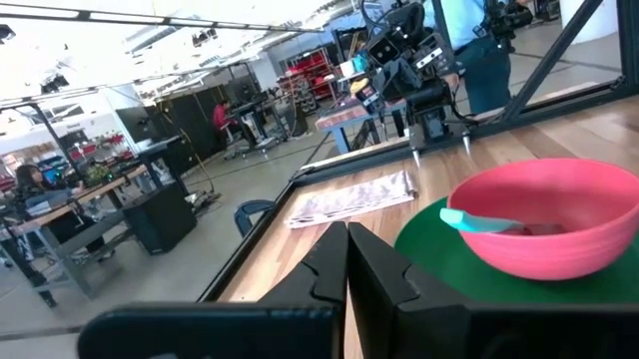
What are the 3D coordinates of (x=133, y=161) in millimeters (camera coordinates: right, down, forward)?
(-2128, -241, 3623)

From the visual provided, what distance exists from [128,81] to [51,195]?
227.1 centimetres

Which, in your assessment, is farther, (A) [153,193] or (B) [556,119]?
(A) [153,193]

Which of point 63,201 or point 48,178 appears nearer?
point 63,201

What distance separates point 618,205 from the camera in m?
0.284

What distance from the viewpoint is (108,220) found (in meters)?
3.277

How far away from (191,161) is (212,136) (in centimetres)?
59.4

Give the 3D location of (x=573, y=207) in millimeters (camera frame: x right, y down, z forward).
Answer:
(258, 26, 328)

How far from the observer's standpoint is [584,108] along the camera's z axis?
2.060ft

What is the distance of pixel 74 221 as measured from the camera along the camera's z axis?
10.087 feet

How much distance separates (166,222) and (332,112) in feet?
7.901

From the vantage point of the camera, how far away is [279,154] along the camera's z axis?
526.4cm

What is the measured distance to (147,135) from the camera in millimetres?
4210

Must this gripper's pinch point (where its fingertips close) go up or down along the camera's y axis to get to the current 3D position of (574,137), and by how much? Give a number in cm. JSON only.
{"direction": "up", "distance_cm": 9.5}

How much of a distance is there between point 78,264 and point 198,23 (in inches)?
136.23

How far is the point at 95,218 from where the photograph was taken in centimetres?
328.2

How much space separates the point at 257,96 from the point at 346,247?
5318 mm

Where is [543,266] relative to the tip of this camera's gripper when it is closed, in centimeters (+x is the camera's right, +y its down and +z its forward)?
(16.0, 4.6, 13.6)

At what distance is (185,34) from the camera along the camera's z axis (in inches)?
190.41

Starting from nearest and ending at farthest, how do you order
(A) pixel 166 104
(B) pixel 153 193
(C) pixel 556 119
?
(C) pixel 556 119 → (B) pixel 153 193 → (A) pixel 166 104

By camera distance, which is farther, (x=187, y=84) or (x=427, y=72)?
(x=187, y=84)

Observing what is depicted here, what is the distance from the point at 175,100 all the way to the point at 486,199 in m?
5.069

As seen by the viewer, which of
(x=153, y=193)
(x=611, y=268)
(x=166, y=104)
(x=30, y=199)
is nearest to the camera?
(x=611, y=268)

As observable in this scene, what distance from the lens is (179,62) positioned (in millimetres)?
4849

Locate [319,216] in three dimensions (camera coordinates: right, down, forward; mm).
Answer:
(-4, 63, 595)

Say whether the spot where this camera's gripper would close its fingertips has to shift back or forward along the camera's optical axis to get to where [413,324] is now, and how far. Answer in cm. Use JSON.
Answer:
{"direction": "back", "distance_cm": 5.6}

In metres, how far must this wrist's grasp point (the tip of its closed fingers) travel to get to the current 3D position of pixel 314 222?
0.485
